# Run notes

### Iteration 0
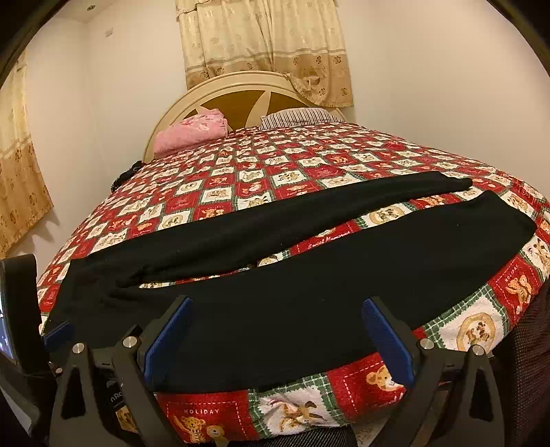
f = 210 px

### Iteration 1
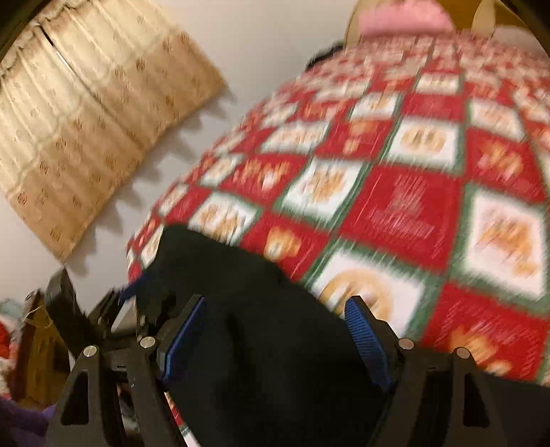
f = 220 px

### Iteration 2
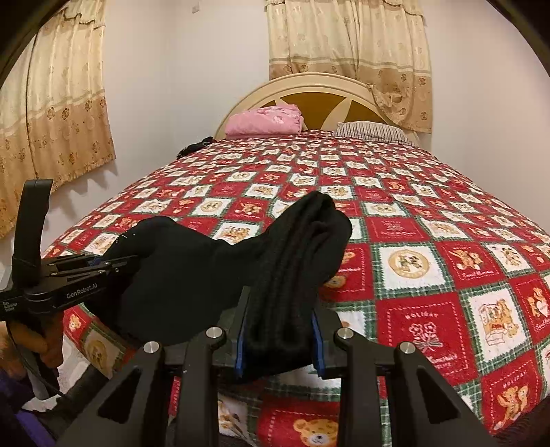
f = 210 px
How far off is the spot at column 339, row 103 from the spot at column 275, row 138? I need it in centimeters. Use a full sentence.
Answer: The segment joining the spot at column 275, row 138 and the spot at column 339, row 103 has a length of 72.9 centimeters.
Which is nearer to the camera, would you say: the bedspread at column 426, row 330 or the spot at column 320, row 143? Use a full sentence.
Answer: Comparing how far the bedspread at column 426, row 330 and the spot at column 320, row 143 are from the camera, the nearer is the bedspread at column 426, row 330.
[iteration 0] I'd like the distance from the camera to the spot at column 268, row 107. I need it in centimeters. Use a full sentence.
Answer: The picture puts the spot at column 268, row 107 at a depth of 158.4 centimeters.
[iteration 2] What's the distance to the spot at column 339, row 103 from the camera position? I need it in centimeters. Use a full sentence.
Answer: The distance from the camera to the spot at column 339, row 103 comes out to 146.7 centimeters.
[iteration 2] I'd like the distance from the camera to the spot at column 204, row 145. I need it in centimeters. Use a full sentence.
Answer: From the look of it, the spot at column 204, row 145 is 171.1 centimeters from the camera.
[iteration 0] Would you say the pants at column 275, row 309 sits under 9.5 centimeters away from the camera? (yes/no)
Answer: No
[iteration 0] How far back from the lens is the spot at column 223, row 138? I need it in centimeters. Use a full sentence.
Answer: The spot at column 223, row 138 lies at roughly 134.6 centimeters from the camera.
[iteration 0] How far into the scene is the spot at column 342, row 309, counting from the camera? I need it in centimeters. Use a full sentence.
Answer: The distance from the camera to the spot at column 342, row 309 comes out to 17.8 centimeters.
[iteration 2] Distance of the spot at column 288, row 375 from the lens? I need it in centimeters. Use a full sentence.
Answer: From the lens, the spot at column 288, row 375 is about 14.9 centimeters away.
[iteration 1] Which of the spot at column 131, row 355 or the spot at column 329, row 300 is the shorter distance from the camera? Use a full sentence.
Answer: Between the spot at column 131, row 355 and the spot at column 329, row 300, the one more in the foreground is the spot at column 131, row 355.
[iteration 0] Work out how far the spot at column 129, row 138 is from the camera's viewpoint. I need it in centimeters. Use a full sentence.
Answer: Relative to the camera, the spot at column 129, row 138 sits at a depth of 150.4 centimeters.
